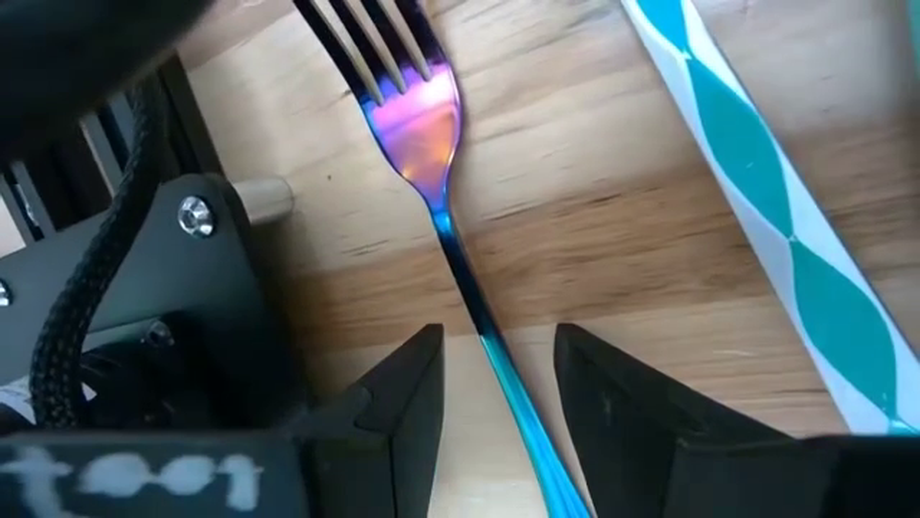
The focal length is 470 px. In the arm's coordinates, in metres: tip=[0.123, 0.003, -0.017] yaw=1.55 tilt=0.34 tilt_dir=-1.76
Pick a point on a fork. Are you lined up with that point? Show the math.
Fork: pixel (420, 123)
Going straight down, the gripper lands at: (506, 344)
Gap right in the picture ≈ -0.021 m
Gap up in the picture ≈ 0.050 m
Picture right, in the arm's axes = (cos(yaw), sin(yaw)) = (cos(1.55), sin(1.55)) = (0.021, 1.000)
Picture up, in the arm's axes = (-sin(yaw), cos(yaw)) = (-1.000, 0.021)
Move = gap right · picture right + gap up · picture up = -0.021 · (0.021, 1.000) + 0.050 · (-1.000, 0.021) = (-0.050, -0.020) m
Goal = tip + move = (0.123, 0.003) + (-0.050, -0.020) = (0.073, -0.017) m
Distance to move = √((-0.050)² + (-0.020)²) = 0.054 m
Lined up (within 0.02 m)? 0.054 ≥ 0.02, so no
